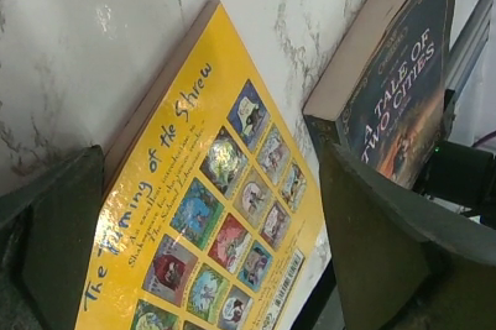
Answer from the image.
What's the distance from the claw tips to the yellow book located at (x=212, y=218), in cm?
6.3 cm
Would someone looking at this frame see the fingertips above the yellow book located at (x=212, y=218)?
yes
